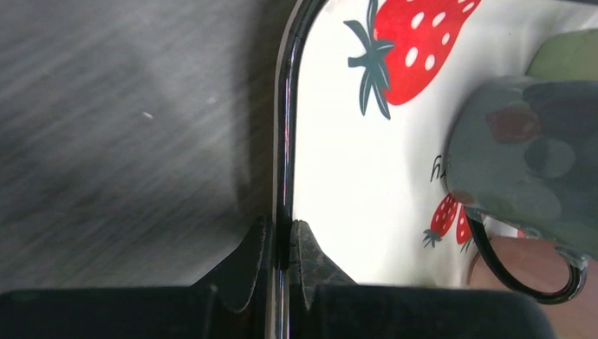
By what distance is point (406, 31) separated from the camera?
6.46 inches

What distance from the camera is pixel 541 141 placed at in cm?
18.1

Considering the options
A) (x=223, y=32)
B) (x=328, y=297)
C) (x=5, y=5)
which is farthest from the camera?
(x=223, y=32)

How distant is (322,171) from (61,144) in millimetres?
95

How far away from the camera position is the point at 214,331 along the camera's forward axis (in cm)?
3.7

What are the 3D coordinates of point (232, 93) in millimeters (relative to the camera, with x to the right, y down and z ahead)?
(-22, -25, 125)

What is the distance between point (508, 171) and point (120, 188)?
17.9cm

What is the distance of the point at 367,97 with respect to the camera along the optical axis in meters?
0.16

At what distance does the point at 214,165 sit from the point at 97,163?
0.123ft

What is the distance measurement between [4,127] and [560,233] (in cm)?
22.0

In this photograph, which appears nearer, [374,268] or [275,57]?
[275,57]

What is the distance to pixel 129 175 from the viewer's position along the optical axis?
0.11m

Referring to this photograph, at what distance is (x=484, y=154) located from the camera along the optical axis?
0.661ft

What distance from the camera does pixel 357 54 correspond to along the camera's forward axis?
5.89 inches

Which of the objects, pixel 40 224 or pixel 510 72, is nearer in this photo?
pixel 40 224

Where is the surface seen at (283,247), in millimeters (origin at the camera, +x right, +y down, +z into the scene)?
(-4, 22, 106)

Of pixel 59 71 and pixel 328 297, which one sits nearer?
pixel 328 297

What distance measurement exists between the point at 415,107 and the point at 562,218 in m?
0.08

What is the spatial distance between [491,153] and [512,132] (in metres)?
0.01

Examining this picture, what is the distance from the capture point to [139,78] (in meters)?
0.10

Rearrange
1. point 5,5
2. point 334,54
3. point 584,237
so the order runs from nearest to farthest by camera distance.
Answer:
point 5,5, point 334,54, point 584,237

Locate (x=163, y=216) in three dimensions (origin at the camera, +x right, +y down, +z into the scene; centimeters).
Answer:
(-4.5, 1.5, 12.2)

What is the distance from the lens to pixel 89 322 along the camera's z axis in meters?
0.03
